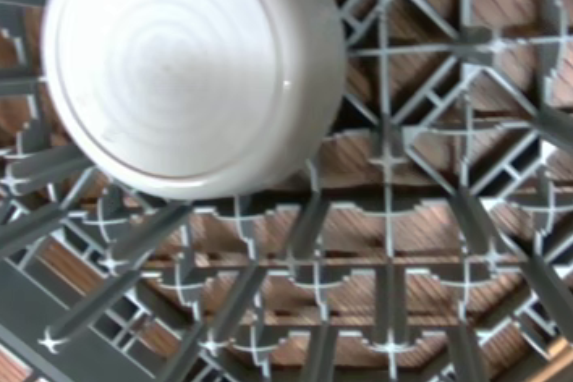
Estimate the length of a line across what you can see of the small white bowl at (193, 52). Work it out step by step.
True size ≈ 11.0 cm
Edge pixels: (44, 68), (343, 68)
Apparent size = 343 - 44 = 299 px
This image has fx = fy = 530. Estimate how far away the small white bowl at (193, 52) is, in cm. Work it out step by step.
Depth = focal length × true size / apparent size = 530 × 11.0 / 299 = 19.5 cm
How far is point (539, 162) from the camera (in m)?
0.250
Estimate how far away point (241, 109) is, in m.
0.183
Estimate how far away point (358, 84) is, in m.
0.255
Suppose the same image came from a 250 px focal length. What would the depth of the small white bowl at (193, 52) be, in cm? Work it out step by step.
Depth = focal length × true size / apparent size = 250 × 11.0 / 299 = 9.2 cm
